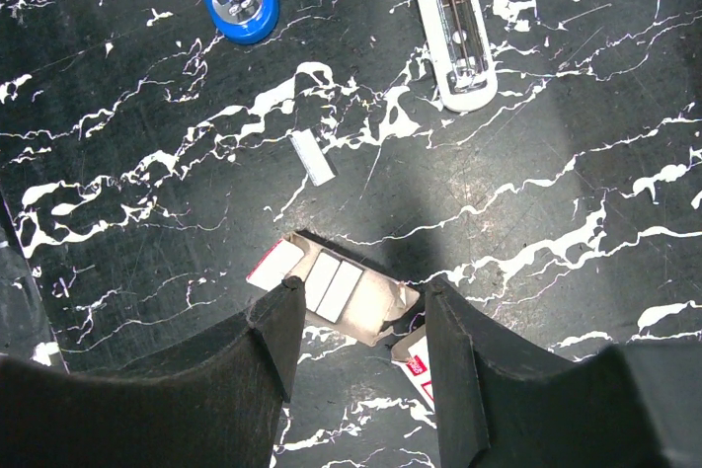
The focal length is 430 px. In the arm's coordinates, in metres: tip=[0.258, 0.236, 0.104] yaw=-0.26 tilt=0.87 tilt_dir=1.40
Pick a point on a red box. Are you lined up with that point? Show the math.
Red box: at (418, 365)
Going straight down, the gripper lands at: (384, 265)
Offset right in the image ≈ 0.018 m
Offset up in the image ≈ -0.049 m
Image right, in the arm's axes = (cos(yaw), sin(yaw)) = (cos(-0.26), sin(-0.26)) = (0.966, -0.257)
Image up, in the arm's axes = (-sin(yaw), cos(yaw)) = (0.257, 0.966)
Move = offset right × image right + offset up × image up = 0.018 × (0.966, -0.257) + (-0.049) × (0.257, 0.966) = (0.005, -0.052) m
Goal = tip + move = (0.258, 0.236) + (0.005, -0.052) = (0.263, 0.184) m
Length of the move = √(0.005² + (-0.052)²) = 0.052 m
Lined up (within 0.02 m)? 0.052 ≥ 0.02, so no
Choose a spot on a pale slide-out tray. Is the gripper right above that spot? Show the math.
Pale slide-out tray: at (379, 310)
Going straight down, the gripper lands at: (384, 265)
Offset right in the image ≈ -0.003 m
Offset up in the image ≈ -0.025 m
Image right, in the arm's axes = (cos(yaw), sin(yaw)) = (cos(-0.26), sin(-0.26)) = (0.966, -0.257)
Image up, in the arm's axes = (-sin(yaw), cos(yaw)) = (0.257, 0.966)
Move = offset right × image right + offset up × image up = -0.003 × (0.966, -0.257) + (-0.025) × (0.257, 0.966) = (-0.009, -0.023) m
Goal = tip + move = (0.258, 0.236) + (-0.009, -0.023) = (0.249, 0.213) m
Length of the move = √((-0.009)² + (-0.023)²) = 0.025 m
Lined up (within 0.02 m)? 0.025 ≥ 0.02, so no
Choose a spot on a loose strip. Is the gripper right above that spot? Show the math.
Loose strip: at (313, 156)
Going straight down, the gripper lands at: (384, 265)
Offset right in the image ≈ -0.039 m
Offset up in the image ≈ 0.061 m
Image right, in the arm's axes = (cos(yaw), sin(yaw)) = (cos(-0.26), sin(-0.26)) = (0.966, -0.257)
Image up, in the arm's axes = (-sin(yaw), cos(yaw)) = (0.257, 0.966)
Move = offset right × image right + offset up × image up = -0.039 × (0.966, -0.257) + 0.061 × (0.257, 0.966) = (-0.022, 0.069) m
Goal = tip + move = (0.258, 0.236) + (-0.022, 0.069) = (0.236, 0.305) m
Length of the move = √((-0.022)² + 0.069²) = 0.072 m
Lined up (within 0.02 m)? 0.072 ≥ 0.02, so no
